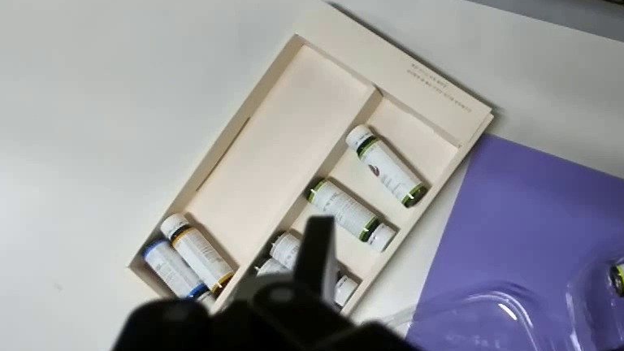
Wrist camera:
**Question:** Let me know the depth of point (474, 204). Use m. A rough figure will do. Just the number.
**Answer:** 0.48

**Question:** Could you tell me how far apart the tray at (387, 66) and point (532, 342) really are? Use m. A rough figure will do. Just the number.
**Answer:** 0.25

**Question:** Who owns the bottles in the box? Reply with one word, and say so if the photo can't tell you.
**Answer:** Unknown

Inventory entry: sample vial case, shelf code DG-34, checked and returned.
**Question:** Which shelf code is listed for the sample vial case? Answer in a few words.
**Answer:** Shelf code DG-34

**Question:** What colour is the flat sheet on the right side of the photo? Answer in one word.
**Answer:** Purple

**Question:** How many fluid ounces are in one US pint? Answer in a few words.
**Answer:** 16 fluid ounces

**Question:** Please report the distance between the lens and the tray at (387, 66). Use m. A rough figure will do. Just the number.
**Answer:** 0.49

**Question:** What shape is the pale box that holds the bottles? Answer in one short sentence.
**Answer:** The box is rectangular.

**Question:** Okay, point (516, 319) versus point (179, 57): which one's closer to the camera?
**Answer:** point (516, 319)

